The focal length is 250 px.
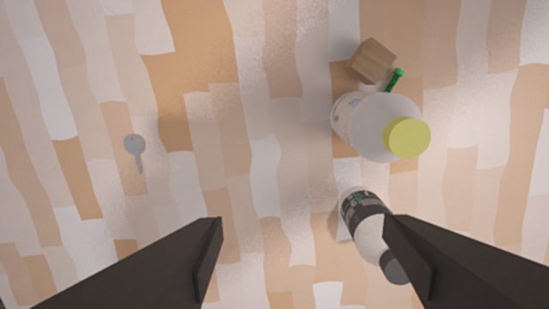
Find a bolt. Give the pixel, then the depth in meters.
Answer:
[394,79], 0.292 meters

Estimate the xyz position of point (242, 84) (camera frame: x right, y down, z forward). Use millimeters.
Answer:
(-39, -85, 306)

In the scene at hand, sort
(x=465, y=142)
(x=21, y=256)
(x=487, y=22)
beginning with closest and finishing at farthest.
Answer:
(x=487, y=22) → (x=465, y=142) → (x=21, y=256)

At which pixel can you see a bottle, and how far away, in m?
(369,230), 0.251 m

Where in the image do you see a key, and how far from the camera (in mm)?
[135,148], 327 mm

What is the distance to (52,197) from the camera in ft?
1.155

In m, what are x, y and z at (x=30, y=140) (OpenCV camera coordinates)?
(-0.319, -0.018, 0.331)

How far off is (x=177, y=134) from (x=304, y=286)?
0.288 metres

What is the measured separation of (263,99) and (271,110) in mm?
16

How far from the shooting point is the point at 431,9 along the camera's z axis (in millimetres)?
280

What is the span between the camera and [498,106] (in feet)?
1.007

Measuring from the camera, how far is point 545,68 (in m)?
0.294

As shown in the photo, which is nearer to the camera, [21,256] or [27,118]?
[27,118]

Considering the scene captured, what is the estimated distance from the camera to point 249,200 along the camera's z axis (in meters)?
0.347

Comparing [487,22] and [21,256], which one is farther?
[21,256]

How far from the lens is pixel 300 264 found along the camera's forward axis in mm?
372

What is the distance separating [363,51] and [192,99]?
20.3 centimetres

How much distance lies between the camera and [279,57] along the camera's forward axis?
29.7 centimetres

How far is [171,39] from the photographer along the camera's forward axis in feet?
0.966

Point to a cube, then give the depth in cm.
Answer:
(370, 62), 26.5 cm

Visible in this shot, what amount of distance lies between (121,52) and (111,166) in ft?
0.482
